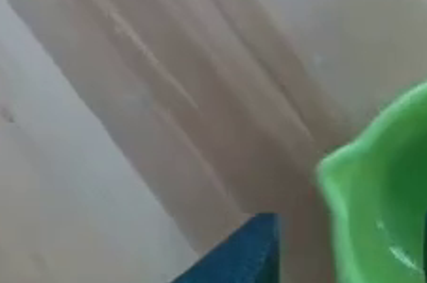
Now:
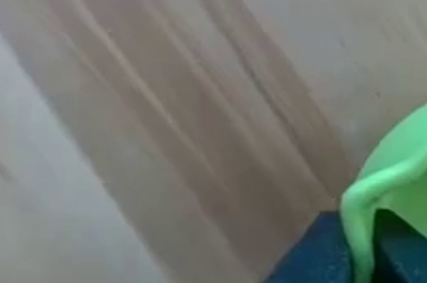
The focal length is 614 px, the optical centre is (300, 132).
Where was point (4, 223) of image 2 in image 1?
[15, 167]
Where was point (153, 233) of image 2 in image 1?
[149, 167]
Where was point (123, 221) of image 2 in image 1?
[122, 158]
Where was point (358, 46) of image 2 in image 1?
out of view
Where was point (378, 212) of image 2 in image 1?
on the gripper
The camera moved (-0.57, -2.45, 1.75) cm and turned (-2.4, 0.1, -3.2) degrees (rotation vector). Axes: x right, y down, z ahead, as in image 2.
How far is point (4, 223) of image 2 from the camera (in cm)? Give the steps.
Same point in image 1: (15, 167)
Lens distortion: small
Without the rotation = (15, 167) rotated by (2.4, -0.1, 3.2) degrees = (13, 125)
Disparity in y = 125 − 223 = -98 px
Pixels from centre = 125 − 132 = -7 px
Depth = (focal length × move down − pixels from centre × move ahead) / disparity = (614 × (-2.45) − (-7) × 1.75) / (-98) = (-1504.3 − (-12.25)) / (-98) = -1492.05 / (-98) = 15.2 cm
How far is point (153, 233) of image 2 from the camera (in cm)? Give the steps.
Same point in image 1: (149, 167)
Lens distortion: small
Without the rotation = (149, 167) rotated by (2.4, -0.1, 3.2) degrees = (147, 133)
Disparity in y = 133 − 233 = -100 px
Pixels from centre = 133 − 132 = 1 px
Depth = (focal length × move down − pixels from centre × move ahead) / disparity = (614 × (-2.45) − 1 × 1.75) / (-100) = (-1504.3 − 1.75) / (-100) = -1506.05 / (-100) = 15.1 cm
